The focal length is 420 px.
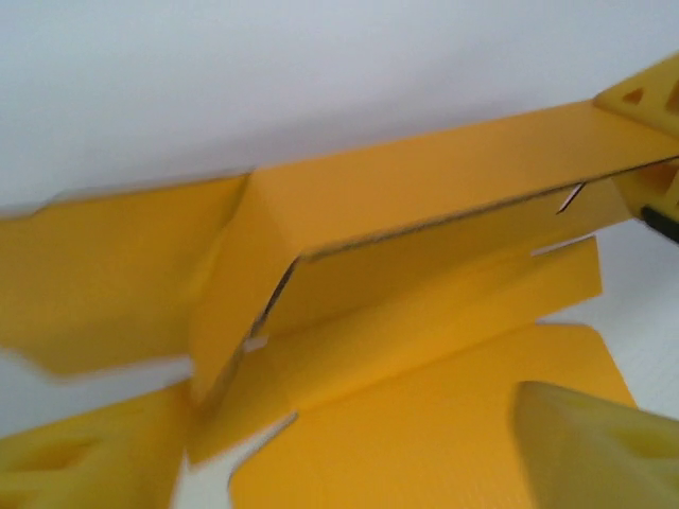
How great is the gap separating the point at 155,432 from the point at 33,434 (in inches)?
0.78

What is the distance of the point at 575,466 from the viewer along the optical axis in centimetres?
7.0

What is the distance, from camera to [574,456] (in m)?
0.070

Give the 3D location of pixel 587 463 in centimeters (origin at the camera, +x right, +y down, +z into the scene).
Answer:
(4.1, 3.4, 6.7)

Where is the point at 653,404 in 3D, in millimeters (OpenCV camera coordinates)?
(180, 85, 234)

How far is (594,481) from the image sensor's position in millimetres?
65

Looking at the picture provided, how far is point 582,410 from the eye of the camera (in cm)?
7.5

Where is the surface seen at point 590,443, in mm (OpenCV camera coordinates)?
(40, 30, 66)

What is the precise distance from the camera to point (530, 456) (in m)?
0.086

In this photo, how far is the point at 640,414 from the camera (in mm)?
73

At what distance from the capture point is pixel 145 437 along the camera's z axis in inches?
3.05

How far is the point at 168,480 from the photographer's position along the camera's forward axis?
0.285 ft

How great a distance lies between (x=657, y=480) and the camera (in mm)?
56
